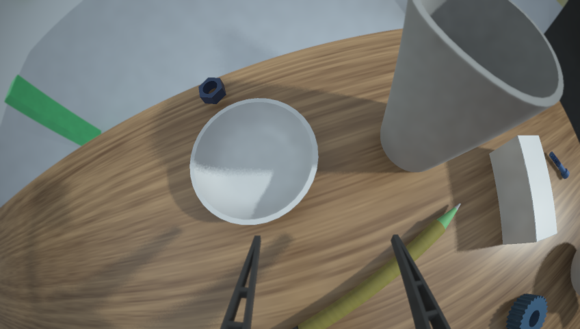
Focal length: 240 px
the marker seen at (378, 277) camera depth ... 122 mm
the bowl seen at (254, 161) depth from viewpoint ... 159 mm
the block seen at (523, 191) distance from lens ... 104 mm
camera-nearest of the gear seen at (520, 306) and the bolt seen at (559, 166) ... the gear
point-to-point distance the bowl seen at (254, 161)–the gear seen at (520, 306) ... 231 mm
the nut seen at (209, 87) distance from lens ... 184 mm
the cup seen at (458, 90) observed depth ... 59 mm
distance from camera to point (215, 236) ... 151 mm
